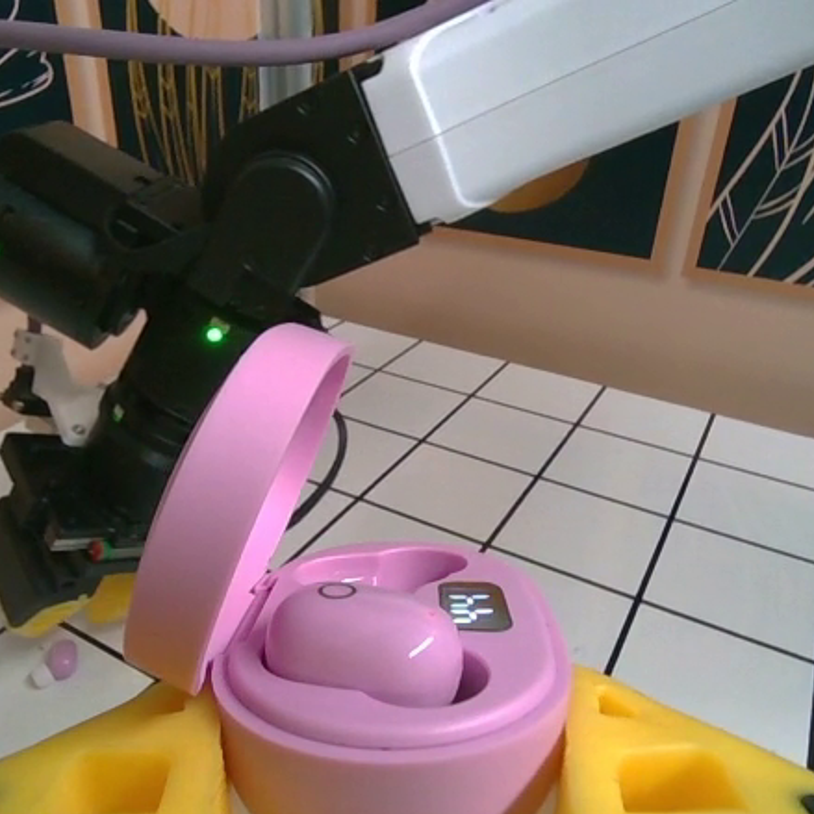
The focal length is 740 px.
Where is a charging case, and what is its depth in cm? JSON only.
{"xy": [377, 788], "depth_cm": 6.4}
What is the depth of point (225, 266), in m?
0.241
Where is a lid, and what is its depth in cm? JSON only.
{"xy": [249, 455], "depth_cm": 6.4}
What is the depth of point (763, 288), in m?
0.661
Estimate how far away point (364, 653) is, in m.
0.071
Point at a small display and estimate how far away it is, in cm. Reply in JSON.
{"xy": [475, 603], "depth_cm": 9.1}
